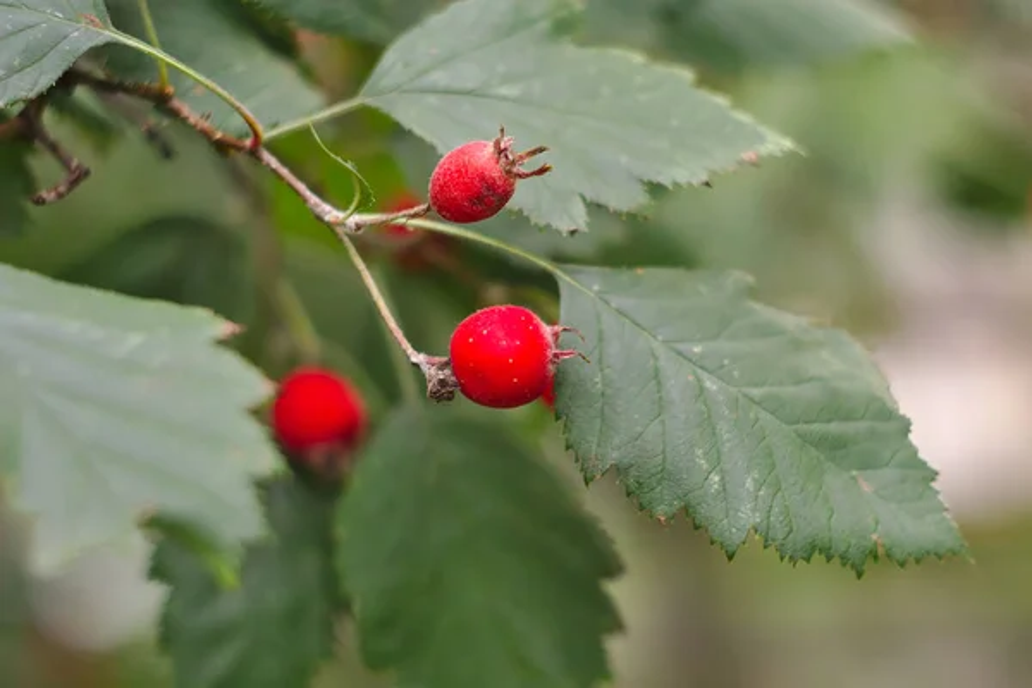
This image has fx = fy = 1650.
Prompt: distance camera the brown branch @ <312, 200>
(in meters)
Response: 0.210 metres

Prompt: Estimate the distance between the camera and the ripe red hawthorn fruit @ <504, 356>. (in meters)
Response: 0.197 metres

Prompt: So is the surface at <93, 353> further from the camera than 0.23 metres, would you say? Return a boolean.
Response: false

